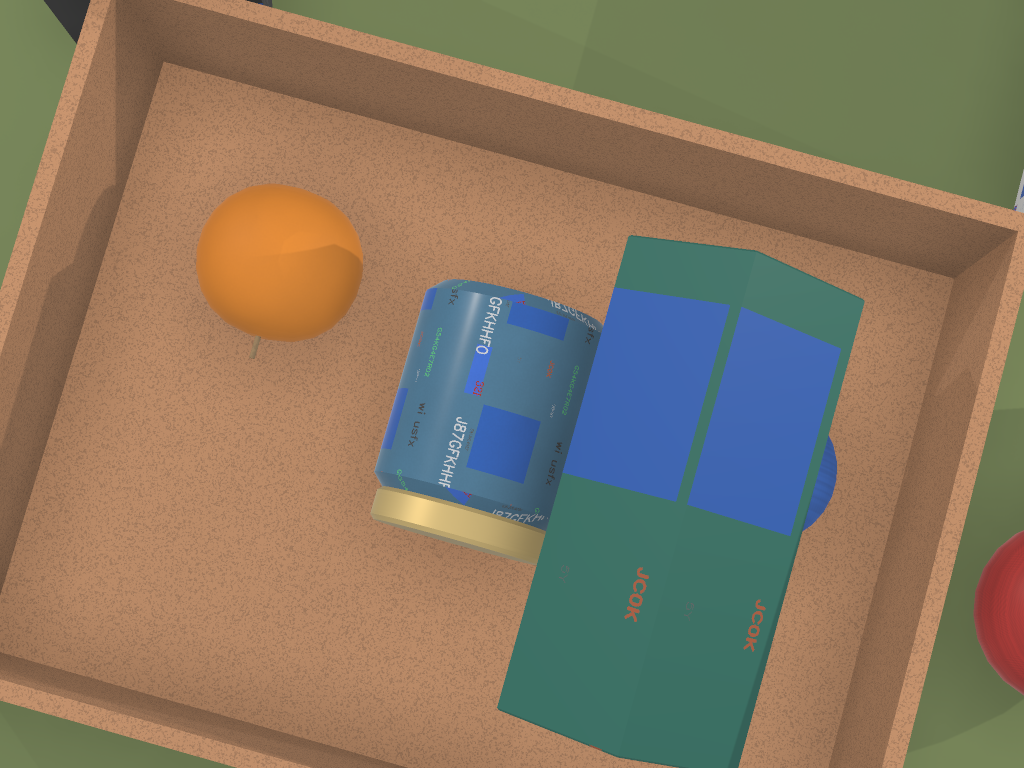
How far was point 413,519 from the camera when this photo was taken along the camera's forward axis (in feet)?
2.758

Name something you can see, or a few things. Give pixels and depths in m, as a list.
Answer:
- jar (484,417): 0.837 m

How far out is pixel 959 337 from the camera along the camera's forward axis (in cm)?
87.8

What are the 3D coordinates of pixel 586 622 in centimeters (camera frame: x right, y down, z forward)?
(3.0, 9.5, 79.5)

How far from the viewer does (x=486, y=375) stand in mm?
840

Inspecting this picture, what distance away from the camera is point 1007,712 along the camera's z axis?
0.912 metres

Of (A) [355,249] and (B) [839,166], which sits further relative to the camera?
(A) [355,249]

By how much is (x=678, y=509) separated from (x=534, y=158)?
0.223m

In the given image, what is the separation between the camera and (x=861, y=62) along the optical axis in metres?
0.946

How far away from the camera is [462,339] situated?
2.774 ft

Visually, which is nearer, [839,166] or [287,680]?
[839,166]

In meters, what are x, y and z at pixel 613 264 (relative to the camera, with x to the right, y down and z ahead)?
(0.047, -0.056, 0.932)

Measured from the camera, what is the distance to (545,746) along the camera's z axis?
907 mm

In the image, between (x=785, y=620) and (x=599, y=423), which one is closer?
(x=599, y=423)

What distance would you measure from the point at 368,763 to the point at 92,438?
19.8 centimetres

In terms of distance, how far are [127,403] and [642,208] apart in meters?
0.256

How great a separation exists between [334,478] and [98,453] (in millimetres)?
109

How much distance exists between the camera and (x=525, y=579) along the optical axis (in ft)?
3.003
